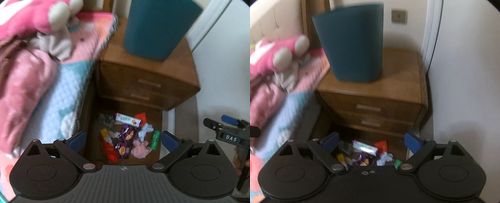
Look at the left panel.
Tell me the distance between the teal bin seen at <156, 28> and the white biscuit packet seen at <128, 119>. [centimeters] roughly 58.8cm
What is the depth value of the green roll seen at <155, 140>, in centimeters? roughly 78.5cm
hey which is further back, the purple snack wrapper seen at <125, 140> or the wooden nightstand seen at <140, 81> the purple snack wrapper
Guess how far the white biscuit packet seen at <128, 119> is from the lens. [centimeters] roughly 77.0cm
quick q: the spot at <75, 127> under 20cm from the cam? no
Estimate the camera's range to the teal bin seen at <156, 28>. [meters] roughly 0.292m
